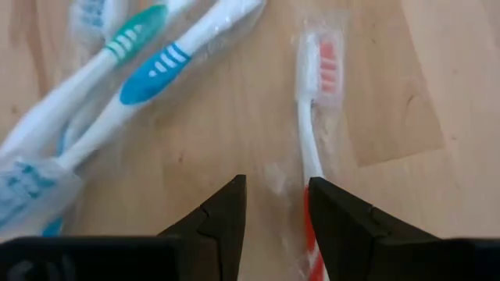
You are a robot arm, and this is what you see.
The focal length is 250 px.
Query: how to center the jaws on the red toothbrush @ (x=308, y=134)? left or right, up or down, how much
Result: right 1.7 cm, up 1.6 cm
Query: If we only count the gripper's forward direction, how far is the red toothbrush @ (x=308, y=134) from the fingertips?
Result: 2.0 cm
